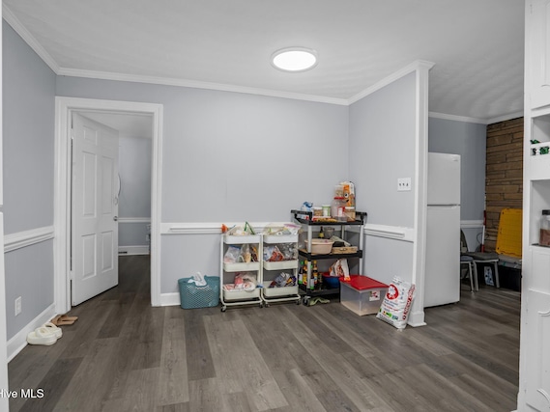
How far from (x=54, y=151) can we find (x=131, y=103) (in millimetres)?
884

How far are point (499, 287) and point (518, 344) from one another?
6.68 ft

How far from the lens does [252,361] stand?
217 cm

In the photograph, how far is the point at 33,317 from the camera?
2495 mm

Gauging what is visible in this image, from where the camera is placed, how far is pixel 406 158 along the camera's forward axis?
3047 millimetres

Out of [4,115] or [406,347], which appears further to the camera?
[406,347]

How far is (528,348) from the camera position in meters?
1.71

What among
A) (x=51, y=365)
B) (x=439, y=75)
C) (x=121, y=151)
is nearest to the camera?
(x=51, y=365)

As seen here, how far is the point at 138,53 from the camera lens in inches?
105

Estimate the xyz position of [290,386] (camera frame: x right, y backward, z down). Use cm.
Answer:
(9, -189, 113)

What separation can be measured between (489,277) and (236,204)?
3.70 metres

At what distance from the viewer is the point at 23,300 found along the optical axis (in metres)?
2.35

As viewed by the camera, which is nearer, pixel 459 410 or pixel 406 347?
pixel 459 410

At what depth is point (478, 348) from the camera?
2459mm

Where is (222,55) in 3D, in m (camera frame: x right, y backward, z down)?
(-0.48, -2.73, -1.37)

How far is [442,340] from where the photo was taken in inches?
103

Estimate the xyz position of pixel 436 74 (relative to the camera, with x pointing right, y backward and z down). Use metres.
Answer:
(1.66, -3.18, -1.36)

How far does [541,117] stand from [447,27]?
106cm

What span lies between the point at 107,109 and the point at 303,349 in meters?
2.95

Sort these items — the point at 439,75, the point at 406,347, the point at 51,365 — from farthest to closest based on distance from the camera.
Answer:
1. the point at 439,75
2. the point at 406,347
3. the point at 51,365

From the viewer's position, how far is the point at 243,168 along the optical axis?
11.6 ft

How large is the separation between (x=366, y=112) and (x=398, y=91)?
52 cm

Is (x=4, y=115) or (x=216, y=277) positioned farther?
(x=216, y=277)
